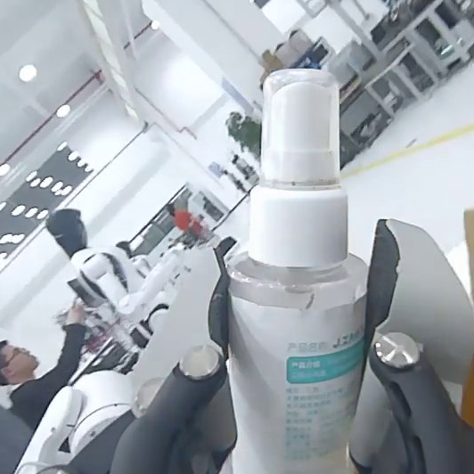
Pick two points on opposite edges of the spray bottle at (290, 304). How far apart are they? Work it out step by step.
Real size ≈ 3.4 cm
Edge pixels: (230, 304), (364, 304)
Size in the image = 364 - 230 = 134 px
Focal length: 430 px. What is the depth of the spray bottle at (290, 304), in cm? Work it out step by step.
Distance from the camera = focal length × real size / size in the image = 430 × 3.4 / 134 = 10.9 cm
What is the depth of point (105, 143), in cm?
770.4
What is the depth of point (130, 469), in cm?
6.8
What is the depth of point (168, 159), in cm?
774.3
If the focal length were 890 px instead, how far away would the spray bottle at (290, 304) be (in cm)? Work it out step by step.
Distance from the camera = focal length × real size / size in the image = 890 × 3.4 / 134 = 22.6 cm
